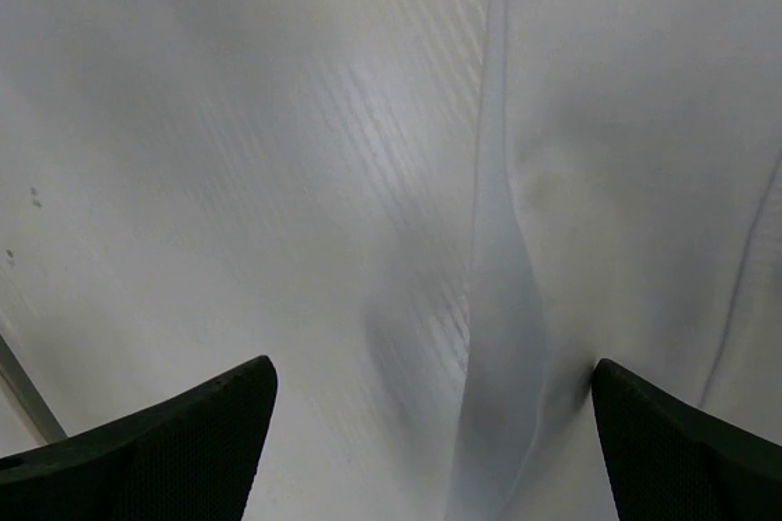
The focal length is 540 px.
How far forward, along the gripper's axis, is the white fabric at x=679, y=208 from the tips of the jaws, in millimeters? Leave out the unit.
34

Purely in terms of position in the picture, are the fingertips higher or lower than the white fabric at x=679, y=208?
lower

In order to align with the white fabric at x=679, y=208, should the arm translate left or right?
right

